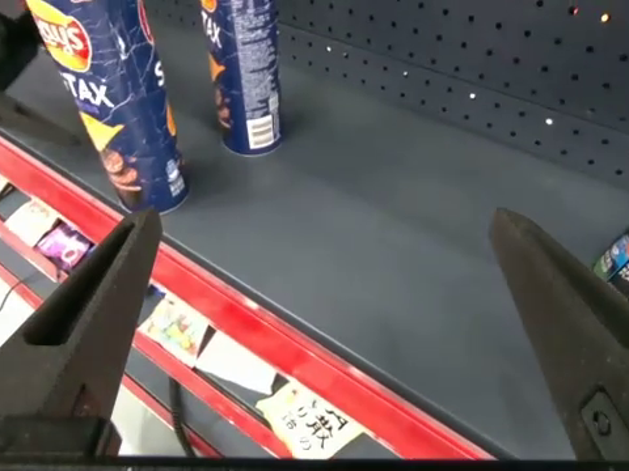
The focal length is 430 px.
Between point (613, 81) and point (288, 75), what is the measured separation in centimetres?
32.7

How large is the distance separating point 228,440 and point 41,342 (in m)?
1.052

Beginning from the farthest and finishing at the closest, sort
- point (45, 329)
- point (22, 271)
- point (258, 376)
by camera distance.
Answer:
point (22, 271) > point (258, 376) > point (45, 329)

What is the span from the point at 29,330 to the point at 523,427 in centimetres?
27.9

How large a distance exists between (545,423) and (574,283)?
0.219 metres

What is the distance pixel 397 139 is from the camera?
0.452 m

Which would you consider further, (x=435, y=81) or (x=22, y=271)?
(x=22, y=271)

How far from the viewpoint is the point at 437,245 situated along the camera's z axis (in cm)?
35.9

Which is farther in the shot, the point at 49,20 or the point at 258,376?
the point at 258,376

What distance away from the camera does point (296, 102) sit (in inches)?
19.32

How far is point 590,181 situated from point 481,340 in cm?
22.1

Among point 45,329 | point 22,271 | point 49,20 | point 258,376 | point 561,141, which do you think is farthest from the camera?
point 22,271

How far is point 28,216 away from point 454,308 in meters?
0.934

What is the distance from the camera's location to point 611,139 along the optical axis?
39.2 centimetres

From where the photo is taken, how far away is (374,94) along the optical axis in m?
0.501

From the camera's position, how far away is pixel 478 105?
0.440 meters

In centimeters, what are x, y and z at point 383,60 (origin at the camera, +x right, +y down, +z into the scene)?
(7.3, -18.8, 46.8)

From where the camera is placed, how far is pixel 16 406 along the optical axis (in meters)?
0.062

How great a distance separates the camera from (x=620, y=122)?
38.1 centimetres

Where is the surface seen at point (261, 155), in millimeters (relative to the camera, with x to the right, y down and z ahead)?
(-55, -80, 432)

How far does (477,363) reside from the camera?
293 millimetres

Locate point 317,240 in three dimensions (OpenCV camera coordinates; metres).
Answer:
(0.002, 0.004, 0.361)

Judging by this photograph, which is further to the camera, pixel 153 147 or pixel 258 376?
pixel 258 376
